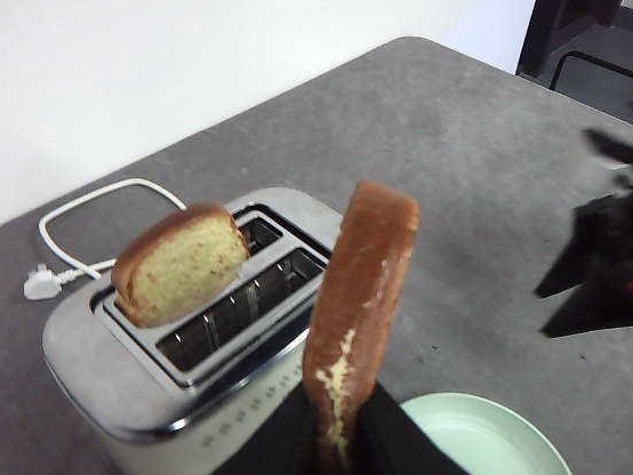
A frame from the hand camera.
The bread at (184, 260) has a width of 0.069 m.
Between the bread at (184, 260) and the toaster, the one more in the foreground is the toaster.
The physical length of the bread at (184, 260) comes to roughly 0.106 m.
In camera coordinates, the plate has a depth of 0.516 m.
A string stretched from the plate at (481, 433) to the toaster at (174, 395) would measure 0.317 m.
